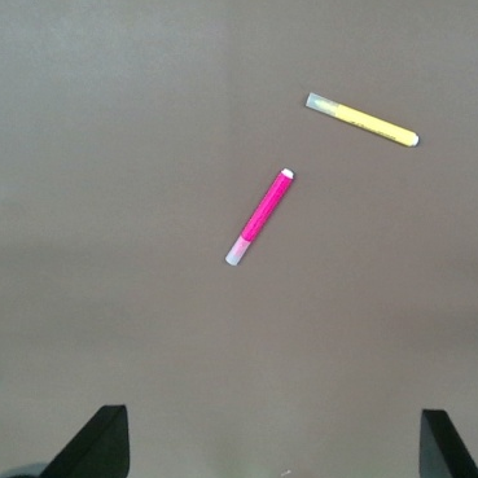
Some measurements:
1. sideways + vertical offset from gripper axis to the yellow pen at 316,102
right 1.9 cm, up 16.3 cm
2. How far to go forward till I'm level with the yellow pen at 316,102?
41.8 cm
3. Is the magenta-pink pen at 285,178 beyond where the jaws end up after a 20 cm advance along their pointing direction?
yes
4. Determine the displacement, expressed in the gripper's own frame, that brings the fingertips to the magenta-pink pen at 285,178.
left 1.7 cm, up 8.0 cm, forward 43.1 cm
